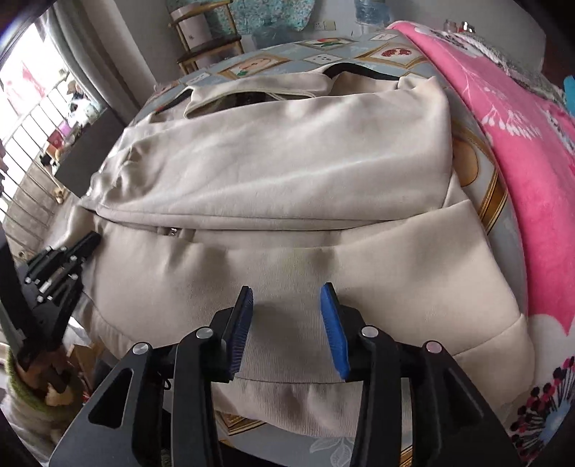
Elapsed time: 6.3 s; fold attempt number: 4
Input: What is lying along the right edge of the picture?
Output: It is a pink cloth with a white pattern.
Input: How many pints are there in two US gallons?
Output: 16 pints
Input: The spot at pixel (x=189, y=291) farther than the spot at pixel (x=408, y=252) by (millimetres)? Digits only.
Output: 21
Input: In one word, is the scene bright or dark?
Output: Bright
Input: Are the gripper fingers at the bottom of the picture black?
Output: Yes, they are black.
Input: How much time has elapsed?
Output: The elapsed time is 6.3 s.
